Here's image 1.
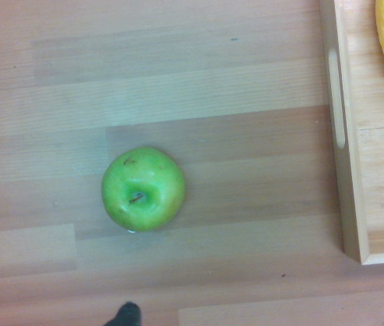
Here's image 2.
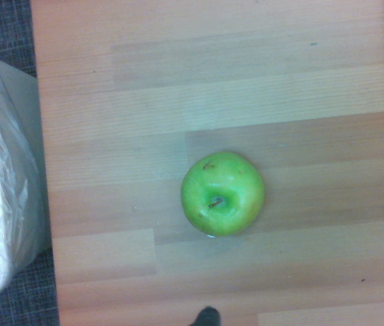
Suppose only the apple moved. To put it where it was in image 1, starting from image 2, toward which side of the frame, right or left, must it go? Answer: left
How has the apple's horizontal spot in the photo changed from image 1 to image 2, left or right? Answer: right
